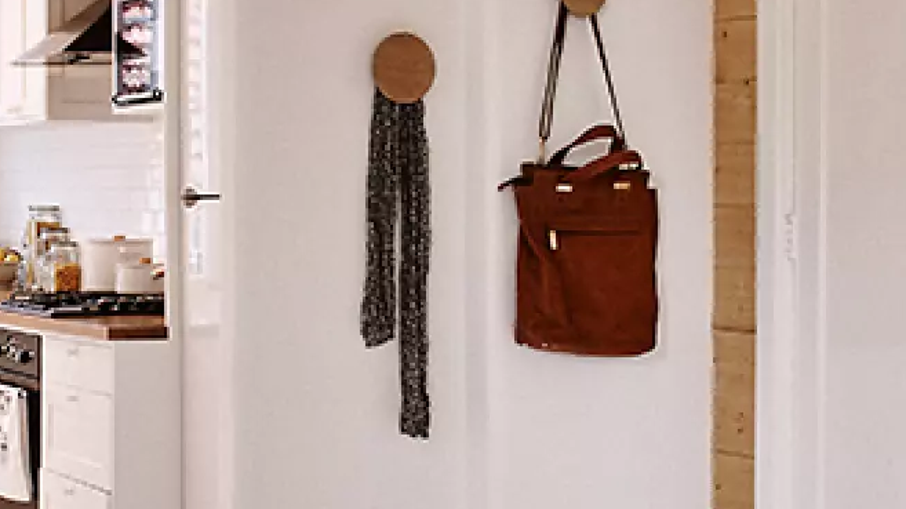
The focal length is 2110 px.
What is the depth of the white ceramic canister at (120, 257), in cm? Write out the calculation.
Endpoints: (79, 264), (152, 264)
True span ≈ 26.0 cm
Span in pixels = 152 − 79 = 73 px
Distance from the camera = focal length × true span / span in pixels = 2110 × 26.0 / 73 = 751.5 cm
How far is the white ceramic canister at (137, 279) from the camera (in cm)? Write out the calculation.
Endpoints: (115, 276), (164, 276)
True span ≈ 16.1 cm
Span in pixels = 164 − 115 = 49 px
Distance from the camera = focal length × true span / span in pixels = 2110 × 16.1 / 49 = 693.3 cm
